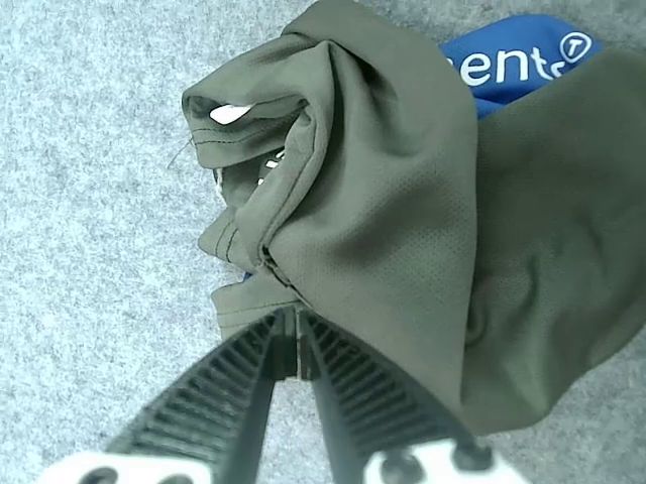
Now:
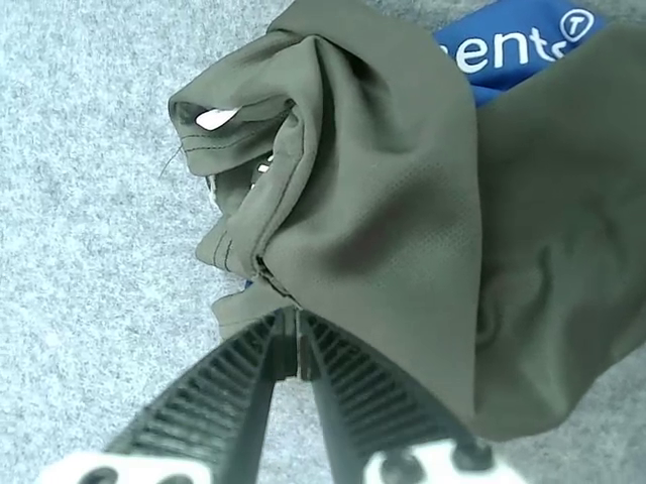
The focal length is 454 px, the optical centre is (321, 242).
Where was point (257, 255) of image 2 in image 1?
[264, 245]
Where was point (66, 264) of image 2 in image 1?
[67, 247]
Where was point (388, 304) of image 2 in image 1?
[385, 297]
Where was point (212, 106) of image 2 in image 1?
[226, 102]
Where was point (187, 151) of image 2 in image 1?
[197, 144]
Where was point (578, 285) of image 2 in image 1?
[563, 292]
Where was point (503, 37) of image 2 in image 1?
[505, 54]
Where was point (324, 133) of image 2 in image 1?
[333, 134]
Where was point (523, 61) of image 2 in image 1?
[523, 77]
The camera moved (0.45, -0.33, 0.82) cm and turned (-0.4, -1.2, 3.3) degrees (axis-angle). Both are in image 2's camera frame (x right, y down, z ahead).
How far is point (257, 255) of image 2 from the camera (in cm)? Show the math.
In image 1: (264, 245)
Lens distortion: small
With the camera's turn undone = (264, 245) rotated by (0.4, 1.2, -3.3) degrees = (274, 245)
Shift in x = 274 - 257 = 17 px
Pixels from centre = 274 - 321 = -47 px
Depth = (focal length × move right - pixels from centre × move ahead) / shift = (454 × 0.45 - (-47) × 0.82) / 17 = (204.3 - (-38.54)) / 17 = 242.84 / 17 = 14.3 cm
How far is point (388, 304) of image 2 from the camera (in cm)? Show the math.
In image 1: (385, 297)
Lens distortion: small
With the camera's turn undone = (385, 297) rotated by (0.4, 1.2, -3.3) degrees = (398, 290)
Shift in y = 290 - 304 = -14 px
Pixels from centre = 290 - 242 = 48 px
Depth = (focal length × move down - pixels from centre × move ahead) / shift = (454 × (-0.33) - 48 × 0.82) / (-14) = (-149.82 - 39.36) / (-14) = -189.18 / (-14) = 13.5 cm
